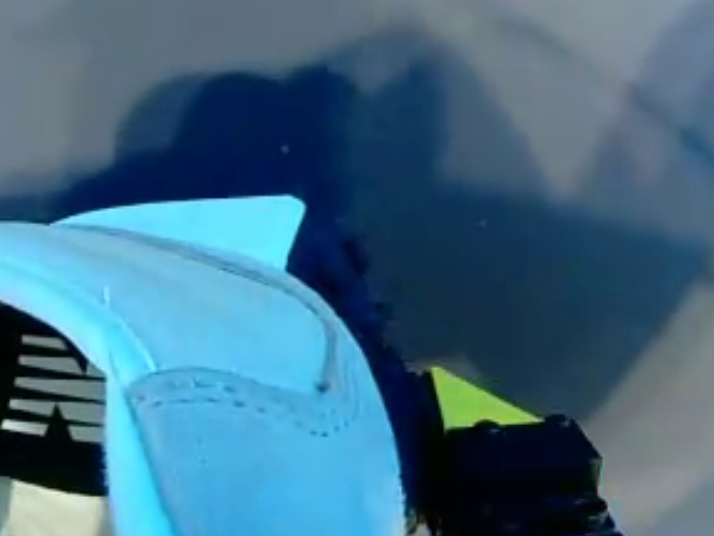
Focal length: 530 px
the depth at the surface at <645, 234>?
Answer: 20.0 centimetres.
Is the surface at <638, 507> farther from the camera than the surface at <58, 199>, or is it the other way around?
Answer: The surface at <638, 507>.
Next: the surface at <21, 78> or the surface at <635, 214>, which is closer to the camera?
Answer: The surface at <21, 78>.
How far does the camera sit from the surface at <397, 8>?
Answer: 17.1 centimetres.
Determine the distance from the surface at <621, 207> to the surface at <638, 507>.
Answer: 16.1 centimetres.
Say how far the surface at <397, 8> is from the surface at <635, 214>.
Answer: 12.9 centimetres.
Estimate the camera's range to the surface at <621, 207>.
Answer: 19.6 centimetres.
